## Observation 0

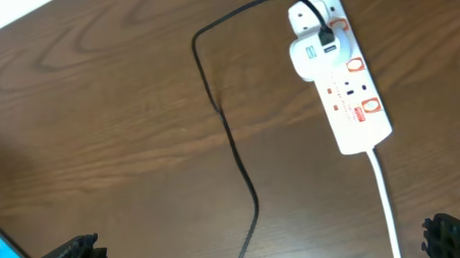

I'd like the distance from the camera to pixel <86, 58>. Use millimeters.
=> 561
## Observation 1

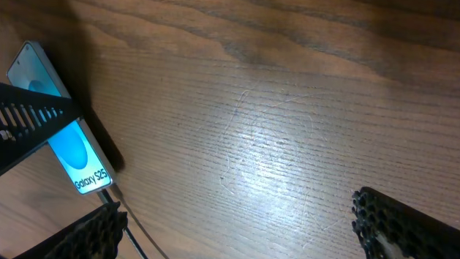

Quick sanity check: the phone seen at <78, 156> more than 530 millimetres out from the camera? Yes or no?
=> No
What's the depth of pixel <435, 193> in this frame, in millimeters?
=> 143
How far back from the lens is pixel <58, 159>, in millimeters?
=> 239
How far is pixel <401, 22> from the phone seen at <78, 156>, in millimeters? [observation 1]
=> 269
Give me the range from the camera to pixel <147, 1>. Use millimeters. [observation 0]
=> 531
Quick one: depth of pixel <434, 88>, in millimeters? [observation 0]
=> 383
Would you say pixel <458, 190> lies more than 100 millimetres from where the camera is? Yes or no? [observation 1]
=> Yes
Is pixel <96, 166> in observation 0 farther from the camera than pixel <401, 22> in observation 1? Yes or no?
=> Yes
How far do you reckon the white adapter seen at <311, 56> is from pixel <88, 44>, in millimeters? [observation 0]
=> 382
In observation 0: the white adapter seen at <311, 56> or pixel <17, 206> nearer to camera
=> white adapter seen at <311, 56>
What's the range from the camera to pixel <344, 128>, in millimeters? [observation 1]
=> 148
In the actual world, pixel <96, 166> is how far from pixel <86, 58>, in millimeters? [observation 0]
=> 180
